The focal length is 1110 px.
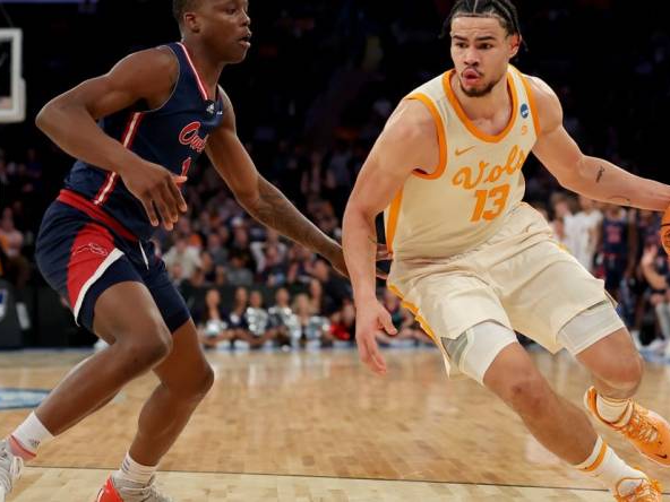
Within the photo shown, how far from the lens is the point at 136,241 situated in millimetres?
4256

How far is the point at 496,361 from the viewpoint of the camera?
3.83 metres

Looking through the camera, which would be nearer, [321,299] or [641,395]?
[641,395]

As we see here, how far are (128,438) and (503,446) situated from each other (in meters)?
2.14

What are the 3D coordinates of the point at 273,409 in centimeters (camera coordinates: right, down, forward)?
(-44, 113, 788)

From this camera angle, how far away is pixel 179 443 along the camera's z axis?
20.4 ft

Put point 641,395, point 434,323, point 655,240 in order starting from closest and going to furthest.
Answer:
1. point 434,323
2. point 641,395
3. point 655,240

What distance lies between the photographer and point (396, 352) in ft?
48.0

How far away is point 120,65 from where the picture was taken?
13.0 feet

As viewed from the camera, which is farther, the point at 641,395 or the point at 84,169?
the point at 641,395

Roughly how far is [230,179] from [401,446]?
2107 mm

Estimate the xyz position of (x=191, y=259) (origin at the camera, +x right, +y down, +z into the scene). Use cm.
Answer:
(-206, 12, 1609)

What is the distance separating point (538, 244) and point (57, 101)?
1.90 metres

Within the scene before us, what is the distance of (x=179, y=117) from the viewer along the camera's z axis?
416cm

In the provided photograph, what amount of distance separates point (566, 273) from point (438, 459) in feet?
5.63

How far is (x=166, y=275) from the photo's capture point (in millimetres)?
4444

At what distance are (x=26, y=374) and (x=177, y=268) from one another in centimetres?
501

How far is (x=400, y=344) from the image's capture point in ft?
52.5

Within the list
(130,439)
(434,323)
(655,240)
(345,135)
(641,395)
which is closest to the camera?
(434,323)

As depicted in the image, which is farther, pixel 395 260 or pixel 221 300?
pixel 221 300

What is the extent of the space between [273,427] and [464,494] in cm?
241

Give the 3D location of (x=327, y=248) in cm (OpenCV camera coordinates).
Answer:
(-3, -1, 462)

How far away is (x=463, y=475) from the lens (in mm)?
5152
